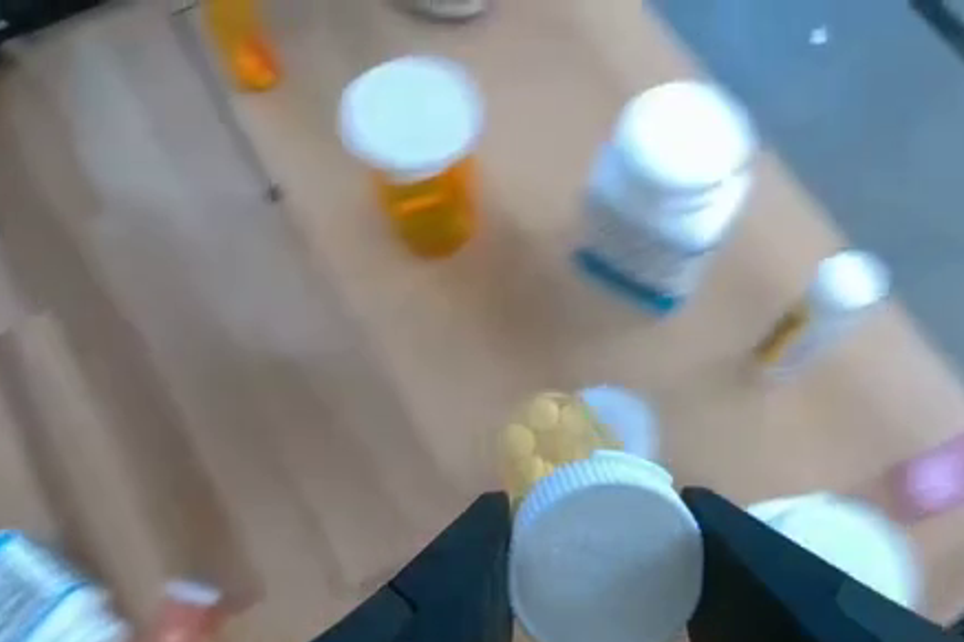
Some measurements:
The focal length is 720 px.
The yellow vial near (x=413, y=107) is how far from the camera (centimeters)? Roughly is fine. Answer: 24
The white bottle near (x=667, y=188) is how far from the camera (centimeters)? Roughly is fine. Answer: 22
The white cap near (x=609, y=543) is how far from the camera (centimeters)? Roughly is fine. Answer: 9
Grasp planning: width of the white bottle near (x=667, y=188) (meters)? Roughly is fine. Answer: 0.05
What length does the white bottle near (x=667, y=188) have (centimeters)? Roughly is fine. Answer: 8
